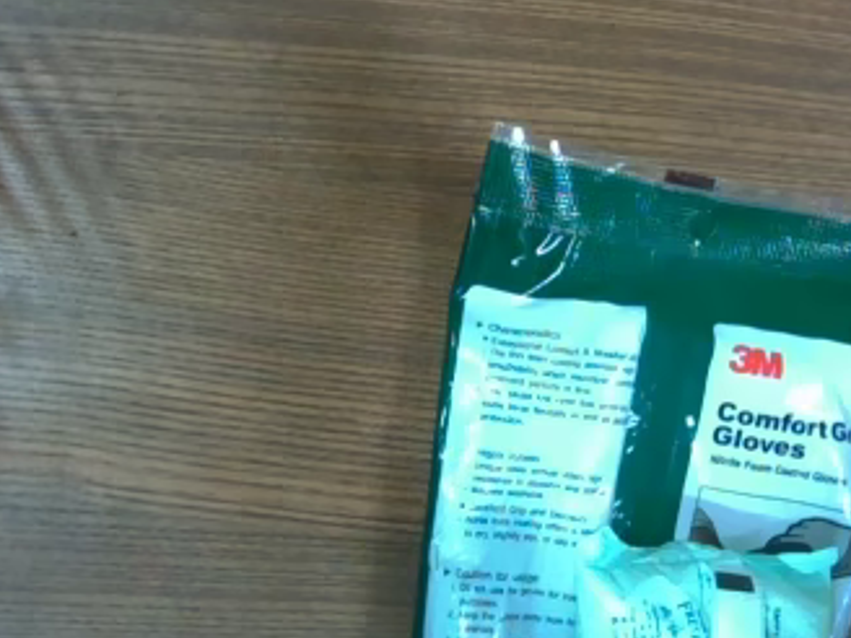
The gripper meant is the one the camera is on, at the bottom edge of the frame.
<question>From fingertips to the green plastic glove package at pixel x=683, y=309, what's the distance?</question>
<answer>Around 15.9 centimeters to the green plastic glove package at pixel x=683, y=309.</answer>
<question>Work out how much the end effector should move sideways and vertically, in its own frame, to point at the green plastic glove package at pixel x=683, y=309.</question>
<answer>The sideways and vertical offset from the gripper's axis to the green plastic glove package at pixel x=683, y=309 is 6.5 centimeters to the right and 2.5 centimeters down.</answer>
